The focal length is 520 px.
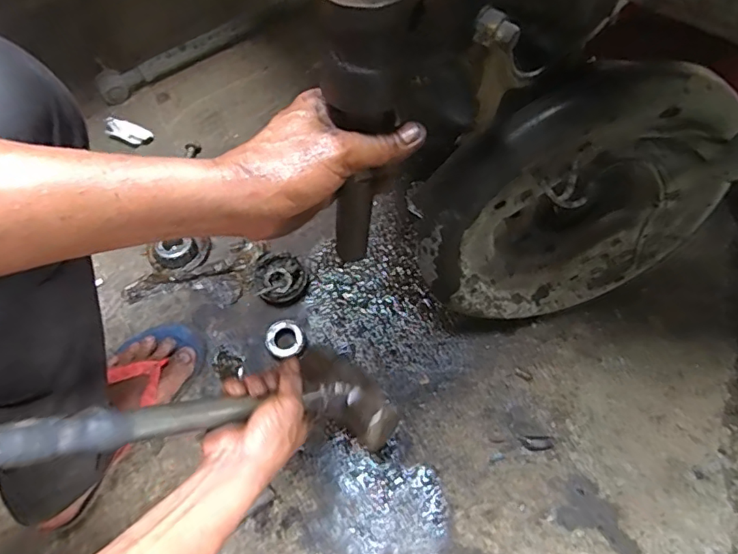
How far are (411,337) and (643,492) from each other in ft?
1.06

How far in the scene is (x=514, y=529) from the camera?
0.60 metres

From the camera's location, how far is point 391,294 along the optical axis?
72.1cm

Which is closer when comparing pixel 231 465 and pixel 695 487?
pixel 231 465

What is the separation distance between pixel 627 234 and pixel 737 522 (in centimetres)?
34.5

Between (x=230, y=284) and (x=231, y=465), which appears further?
(x=230, y=284)

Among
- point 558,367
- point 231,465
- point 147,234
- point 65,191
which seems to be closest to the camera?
point 65,191

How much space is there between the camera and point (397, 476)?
62.4 centimetres

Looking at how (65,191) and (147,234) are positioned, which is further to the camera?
(147,234)

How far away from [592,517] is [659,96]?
17.94 inches

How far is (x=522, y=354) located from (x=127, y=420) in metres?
0.47

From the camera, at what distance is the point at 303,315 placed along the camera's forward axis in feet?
2.33

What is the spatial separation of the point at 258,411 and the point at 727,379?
586 mm

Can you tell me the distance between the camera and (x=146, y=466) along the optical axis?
0.64m

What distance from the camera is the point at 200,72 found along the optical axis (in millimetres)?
895

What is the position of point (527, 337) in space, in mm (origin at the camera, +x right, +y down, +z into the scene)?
(209, 79, 687)

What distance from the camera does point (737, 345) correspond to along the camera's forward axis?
674 mm

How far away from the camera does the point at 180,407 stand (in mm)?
434

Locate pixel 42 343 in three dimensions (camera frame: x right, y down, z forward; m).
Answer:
(-0.249, 0.051, 0.401)

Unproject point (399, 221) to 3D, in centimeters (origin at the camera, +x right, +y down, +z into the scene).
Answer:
(4.5, -8.2, 76.6)

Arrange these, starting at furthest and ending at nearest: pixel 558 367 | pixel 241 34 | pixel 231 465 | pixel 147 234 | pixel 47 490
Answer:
pixel 241 34
pixel 558 367
pixel 47 490
pixel 231 465
pixel 147 234

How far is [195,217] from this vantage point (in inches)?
11.94

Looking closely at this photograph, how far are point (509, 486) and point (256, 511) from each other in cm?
29.6
